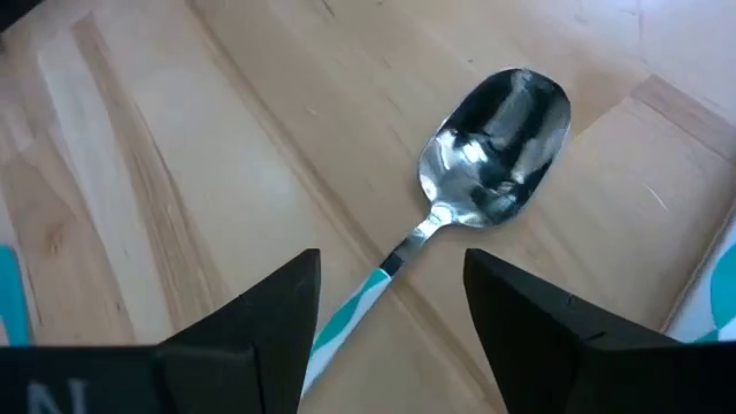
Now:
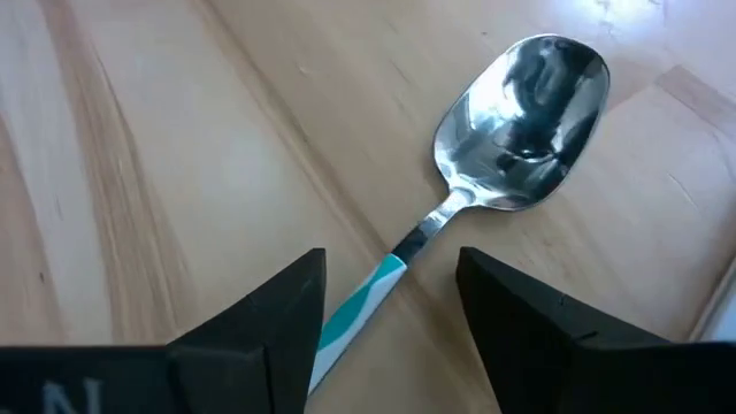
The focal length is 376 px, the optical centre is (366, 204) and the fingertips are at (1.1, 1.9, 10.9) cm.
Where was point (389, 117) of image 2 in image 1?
[382, 145]
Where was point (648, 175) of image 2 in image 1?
[623, 184]
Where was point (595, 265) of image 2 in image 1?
[574, 270]
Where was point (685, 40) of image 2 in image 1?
[663, 49]
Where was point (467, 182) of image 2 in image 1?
[445, 203]
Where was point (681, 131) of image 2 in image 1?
[655, 139]
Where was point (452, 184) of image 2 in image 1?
[434, 203]
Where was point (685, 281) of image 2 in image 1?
[658, 282]
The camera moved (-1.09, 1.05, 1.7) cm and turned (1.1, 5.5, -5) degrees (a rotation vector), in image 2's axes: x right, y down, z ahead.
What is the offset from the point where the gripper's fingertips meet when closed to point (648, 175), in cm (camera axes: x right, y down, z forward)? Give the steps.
Match in image 1: (623, 184)
Lens distortion: small
Without the rotation = (623, 184) rotated by (-1.1, -5.5, 5) degrees = (574, 212)
Disparity in x = 574 - 648 = -74 px
Pixels from centre = 574 - 366 = 208 px
Depth = (focal length · move right - pixels from centre · move ahead) / disparity = (376 · (-1.09) - 208 · 1.7) / (-74) = (-409.84 - 353.6) / (-74) = -763.44 / (-74) = 10.3 cm
Right of the camera = (x - centre x) · depth / focal length = (648 - 366) · 10.3 / 376 = 7.7 cm
Down from the camera = (y - centre y) · depth / focal length = (175 - 204) · 10.3 / 376 = -0.8 cm
Offset = (right, down, depth) - fingertips = (7.7, -0.8, 10.3) - (1.1, 1.9, 10.9) = (6.6, -2.7, -0.6) cm
Between the fingers? no
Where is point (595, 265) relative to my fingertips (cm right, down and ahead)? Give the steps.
Match in image 1: (574, 270)
Lens distortion: small
Without the rotation = (574, 270) rotated by (-1.1, -5.5, 5) degrees = (523, 290)
Disparity in x = 523 - 595 = -72 px
Pixels from centre = 523 - 366 = 157 px
Depth = (focal length · move right - pixels from centre · move ahead) / disparity = (376 · (-1.09) - 157 · 1.7) / (-72) = (-409.84 - 266.9) / (-72) = -676.74 / (-72) = 9.4 cm
Right of the camera = (x - centre x) · depth / focal length = (595 - 366) · 9.4 / 376 = 5.7 cm
Down from the camera = (y - centre y) · depth / focal length = (265 - 204) · 9.4 / 376 = 1.5 cm
Offset = (right, down, depth) - fingertips = (5.7, 1.5, 9.4) - (1.1, 1.9, 10.9) = (4.6, -0.4, -1.5) cm
Between the fingers? maybe
